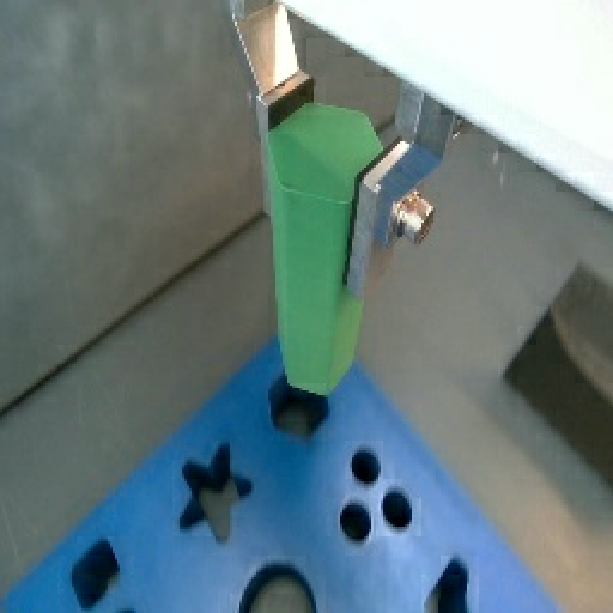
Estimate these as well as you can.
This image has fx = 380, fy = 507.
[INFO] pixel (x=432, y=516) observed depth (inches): 8.9
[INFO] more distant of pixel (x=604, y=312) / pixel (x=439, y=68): pixel (x=604, y=312)
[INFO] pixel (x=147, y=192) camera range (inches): 13.5
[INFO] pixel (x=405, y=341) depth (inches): 13.3
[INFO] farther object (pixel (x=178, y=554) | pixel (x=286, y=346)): pixel (x=178, y=554)
